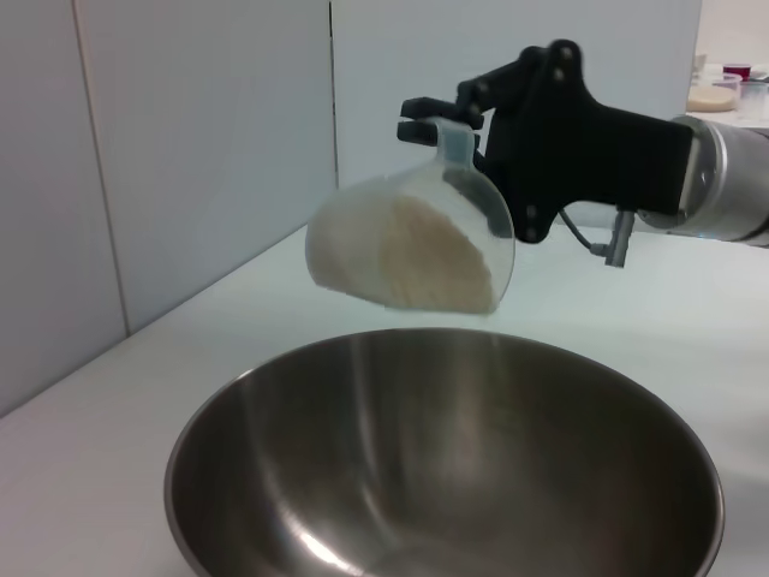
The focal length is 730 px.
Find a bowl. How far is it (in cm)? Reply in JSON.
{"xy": [417, 451], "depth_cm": 40.5}
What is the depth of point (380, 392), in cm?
40.1
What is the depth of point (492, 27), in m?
0.78
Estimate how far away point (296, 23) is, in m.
0.76
